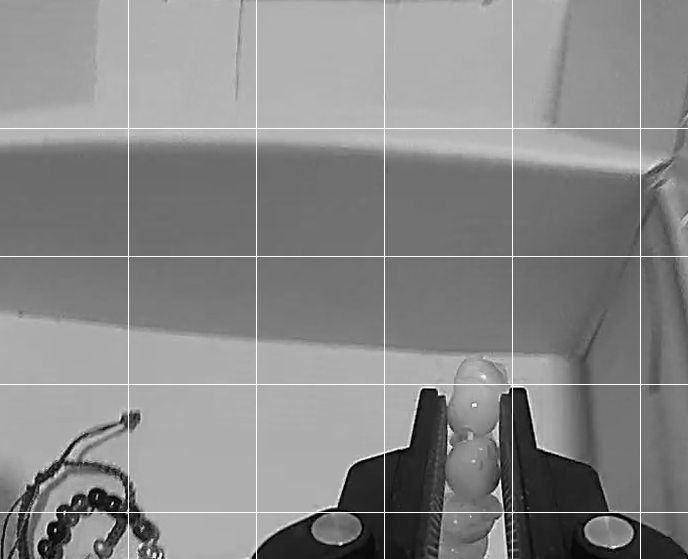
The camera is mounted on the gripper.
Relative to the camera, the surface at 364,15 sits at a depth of 39.6 centimetres.
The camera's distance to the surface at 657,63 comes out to 20.2 centimetres.
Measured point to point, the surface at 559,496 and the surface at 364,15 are 37.6 centimetres apart.
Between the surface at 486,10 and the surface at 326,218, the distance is 24.4 centimetres.
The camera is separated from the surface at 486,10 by 38.3 centimetres.
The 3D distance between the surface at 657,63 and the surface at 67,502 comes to 31.0 centimetres.
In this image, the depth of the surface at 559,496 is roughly 8.5 centimetres.
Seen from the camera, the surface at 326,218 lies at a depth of 22.6 centimetres.
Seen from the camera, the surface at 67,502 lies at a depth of 25.2 centimetres.
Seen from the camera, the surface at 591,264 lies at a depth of 22.4 centimetres.
